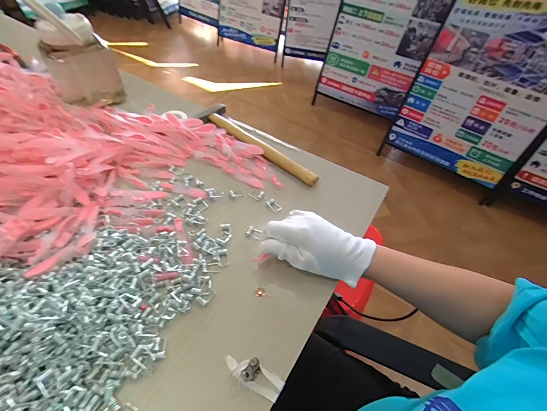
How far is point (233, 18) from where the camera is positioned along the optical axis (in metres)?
2.42

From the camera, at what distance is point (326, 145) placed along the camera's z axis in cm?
178.9

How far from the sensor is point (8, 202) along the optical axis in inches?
14.59

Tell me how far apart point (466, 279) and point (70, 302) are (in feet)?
1.50

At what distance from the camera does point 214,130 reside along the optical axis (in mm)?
518

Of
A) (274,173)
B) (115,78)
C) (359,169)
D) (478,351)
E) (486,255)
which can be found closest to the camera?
(478,351)

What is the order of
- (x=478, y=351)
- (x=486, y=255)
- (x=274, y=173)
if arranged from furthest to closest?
1. (x=486, y=255)
2. (x=274, y=173)
3. (x=478, y=351)

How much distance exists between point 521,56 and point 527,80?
15.0 centimetres

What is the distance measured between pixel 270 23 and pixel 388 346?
2543 millimetres

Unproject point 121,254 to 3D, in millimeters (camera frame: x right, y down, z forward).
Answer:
(-189, 61, 355)

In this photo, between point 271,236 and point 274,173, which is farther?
point 274,173

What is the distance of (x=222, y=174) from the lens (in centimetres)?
46.9

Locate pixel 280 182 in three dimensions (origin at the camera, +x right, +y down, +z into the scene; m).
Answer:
(0.012, -0.036, 0.458)

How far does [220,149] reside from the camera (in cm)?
50.2

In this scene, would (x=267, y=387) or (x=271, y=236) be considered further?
(x=271, y=236)

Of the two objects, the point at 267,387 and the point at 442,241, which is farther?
the point at 442,241

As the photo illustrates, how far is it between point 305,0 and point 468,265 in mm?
2124

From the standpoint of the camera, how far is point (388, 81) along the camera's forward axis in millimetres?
1786

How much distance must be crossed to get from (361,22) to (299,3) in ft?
2.25

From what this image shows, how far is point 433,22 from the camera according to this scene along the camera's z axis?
1.58 metres

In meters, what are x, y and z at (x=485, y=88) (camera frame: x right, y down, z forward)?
(1.060, -0.582, 1.423)

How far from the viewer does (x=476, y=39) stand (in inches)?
56.15

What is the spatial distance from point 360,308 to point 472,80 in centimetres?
146.7
